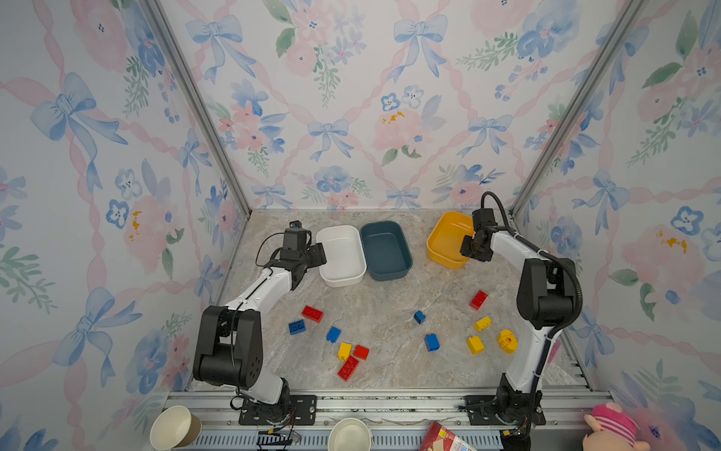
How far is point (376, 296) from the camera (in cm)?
97.6
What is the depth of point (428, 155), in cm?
106.6
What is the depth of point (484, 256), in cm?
93.1
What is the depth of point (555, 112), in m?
0.930
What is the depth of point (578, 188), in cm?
91.7
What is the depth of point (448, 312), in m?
0.940
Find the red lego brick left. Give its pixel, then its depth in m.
(312, 313), 0.911 m
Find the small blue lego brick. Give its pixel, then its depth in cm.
(420, 317), 89.6 cm
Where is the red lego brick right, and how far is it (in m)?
(478, 301), 0.943 m
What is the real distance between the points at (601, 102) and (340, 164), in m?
0.839
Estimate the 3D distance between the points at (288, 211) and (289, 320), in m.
0.521
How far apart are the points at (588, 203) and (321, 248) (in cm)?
83.9
